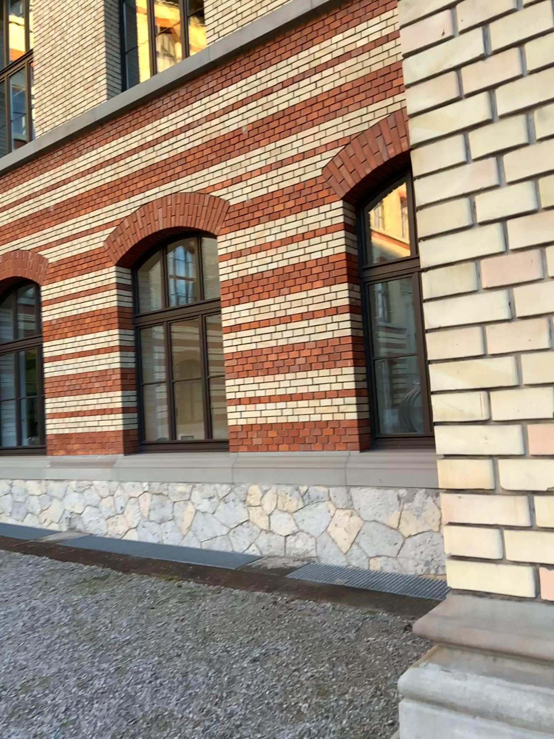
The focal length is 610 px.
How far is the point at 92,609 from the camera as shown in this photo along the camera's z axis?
4.64 m

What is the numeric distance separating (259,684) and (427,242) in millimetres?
2821

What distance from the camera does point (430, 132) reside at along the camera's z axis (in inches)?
53.5

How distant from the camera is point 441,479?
4.32ft

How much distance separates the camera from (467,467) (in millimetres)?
1281

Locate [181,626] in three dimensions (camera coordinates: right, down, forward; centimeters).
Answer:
(-64, 182, 419)

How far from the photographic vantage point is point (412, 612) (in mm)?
4137

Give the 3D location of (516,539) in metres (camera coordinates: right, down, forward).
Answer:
(0.48, 0.36, 1.23)

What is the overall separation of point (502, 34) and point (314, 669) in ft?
10.6

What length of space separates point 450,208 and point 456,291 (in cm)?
18

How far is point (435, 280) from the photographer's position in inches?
53.1

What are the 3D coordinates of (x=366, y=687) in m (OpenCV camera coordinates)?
(0.47, 1.70, 3.19)

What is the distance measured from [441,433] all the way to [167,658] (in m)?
3.07

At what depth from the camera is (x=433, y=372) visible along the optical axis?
4.37 feet

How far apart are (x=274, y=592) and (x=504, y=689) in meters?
3.78

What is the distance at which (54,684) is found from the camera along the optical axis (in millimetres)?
3428

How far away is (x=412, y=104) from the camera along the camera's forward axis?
1.40m

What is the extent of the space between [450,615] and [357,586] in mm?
3358
